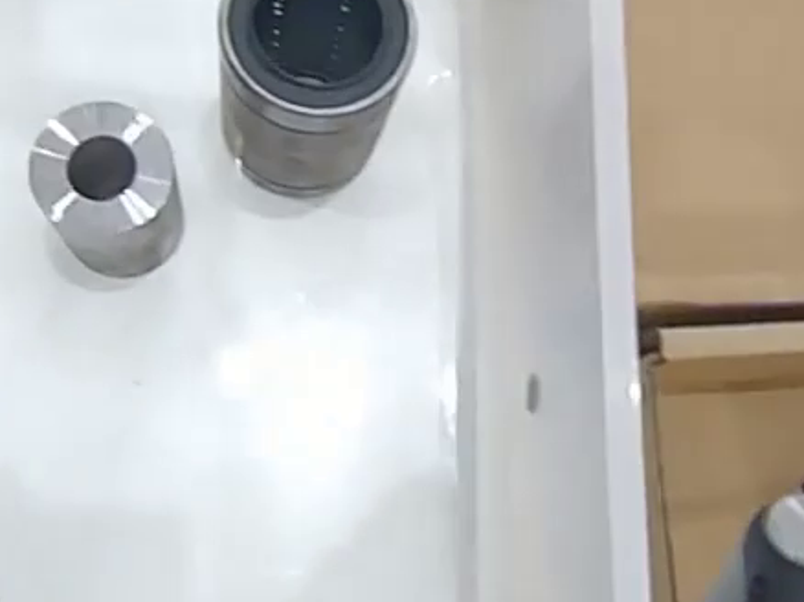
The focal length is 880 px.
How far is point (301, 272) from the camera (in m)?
0.283
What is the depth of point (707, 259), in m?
0.296
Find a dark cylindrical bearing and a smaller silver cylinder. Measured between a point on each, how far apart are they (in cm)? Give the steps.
Dark cylindrical bearing: at (311, 24), depth ≈ 24.1 cm
Smaller silver cylinder: at (98, 166), depth ≈ 23.4 cm
Difference across the image ≈ 6.9 cm
Depth difference = 24.1 − 23.4 = 0.7 cm
Total distance = √(difference across the image² + depth difference²) = √(6.9² + 0.7²) = 6.9 cm
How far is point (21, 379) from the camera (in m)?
0.264
